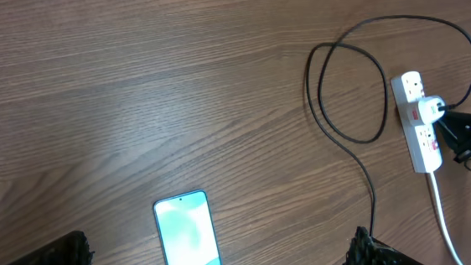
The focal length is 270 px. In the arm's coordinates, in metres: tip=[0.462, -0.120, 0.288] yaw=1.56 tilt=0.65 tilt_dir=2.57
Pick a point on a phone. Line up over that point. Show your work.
Phone: pixel (181, 211)
Where the gripper would land: (141, 191)
Offset right in the picture ≈ 0.054 m
Offset up in the picture ≈ -0.028 m
Picture right, in the arm's axes = (cos(yaw), sin(yaw)) = (cos(1.56), sin(1.56)) = (0.011, 1.000)
Picture up, in the arm's axes = (-sin(yaw), cos(yaw)) = (-1.000, 0.011)
Move = offset right × picture right + offset up × picture up = 0.054 × (0.011, 1.000) + (-0.028) × (-1.000, 0.011) = (0.029, 0.054) m
Goal = tip + move = (0.462, -0.120) + (0.029, 0.054) = (0.491, -0.066) m
Length of the move = √(0.029² + 0.054²) = 0.061 m
Lined up already (within 0.02 m)? 0.061 ≥ 0.02, so no
